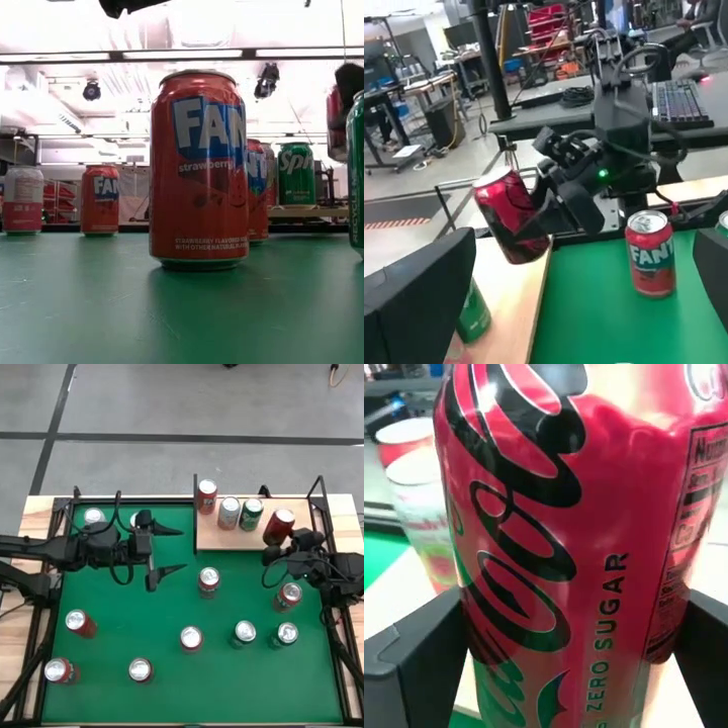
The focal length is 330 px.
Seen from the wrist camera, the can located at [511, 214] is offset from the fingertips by 0.067 metres to the left.
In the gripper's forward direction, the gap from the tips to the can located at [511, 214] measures 0.272 metres.
